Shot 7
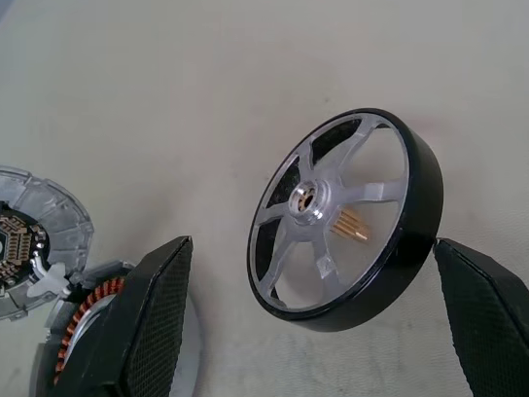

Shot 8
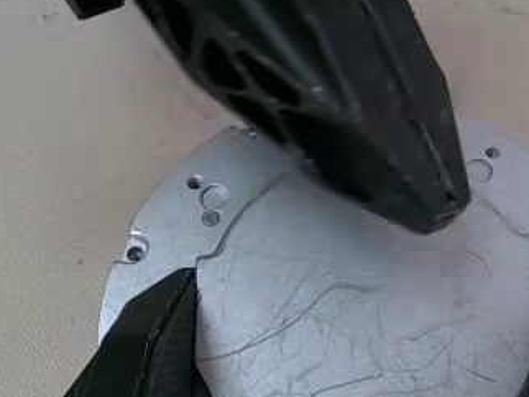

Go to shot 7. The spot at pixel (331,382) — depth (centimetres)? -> 14.4 centimetres
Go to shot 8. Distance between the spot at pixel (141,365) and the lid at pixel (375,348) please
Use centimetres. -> 3.5 centimetres
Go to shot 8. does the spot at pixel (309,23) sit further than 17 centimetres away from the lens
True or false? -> false
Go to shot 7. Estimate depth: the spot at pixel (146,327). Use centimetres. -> 7.0 centimetres
